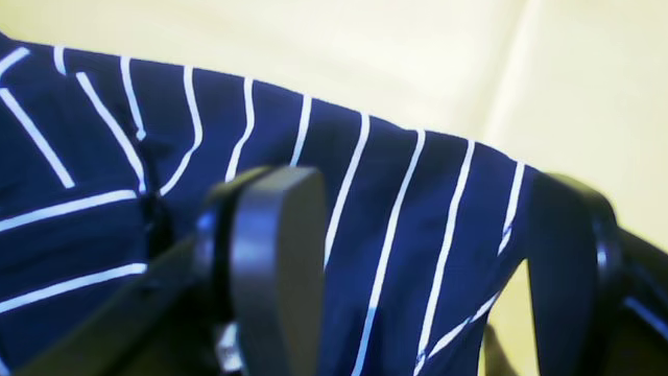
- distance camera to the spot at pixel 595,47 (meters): 0.320
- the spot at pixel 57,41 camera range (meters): 0.289
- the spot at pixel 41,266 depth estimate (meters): 0.247
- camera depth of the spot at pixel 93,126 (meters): 0.265
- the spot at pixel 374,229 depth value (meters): 0.275
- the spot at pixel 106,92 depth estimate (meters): 0.273
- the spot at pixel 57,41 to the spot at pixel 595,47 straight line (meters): 0.278
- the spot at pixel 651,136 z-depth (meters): 0.311
